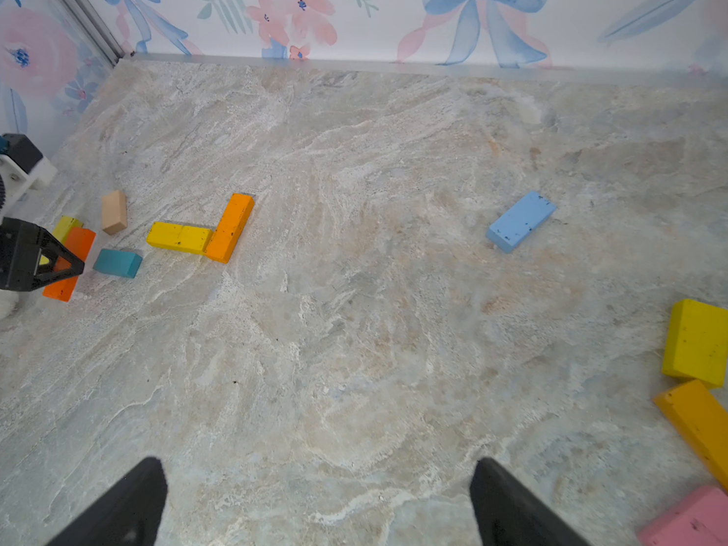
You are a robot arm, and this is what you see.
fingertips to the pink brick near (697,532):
Right: 25.7 centimetres / down: 15.3 centimetres / forward: 7.2 centimetres
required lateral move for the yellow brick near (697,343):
Right
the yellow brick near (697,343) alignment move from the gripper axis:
Right: 30.1 centimetres / down: 6.8 centimetres
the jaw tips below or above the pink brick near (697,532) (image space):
Above
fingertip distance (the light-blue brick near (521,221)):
33.4 centimetres
